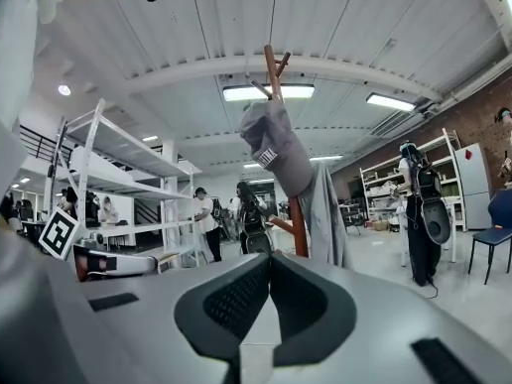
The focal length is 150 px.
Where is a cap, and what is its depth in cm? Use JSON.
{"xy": [279, 151], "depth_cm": 33.9}
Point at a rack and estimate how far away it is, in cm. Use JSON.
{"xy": [371, 178], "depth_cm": 439.7}
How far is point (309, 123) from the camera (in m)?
3.398
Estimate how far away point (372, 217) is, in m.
4.289
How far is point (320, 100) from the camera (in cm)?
259.1
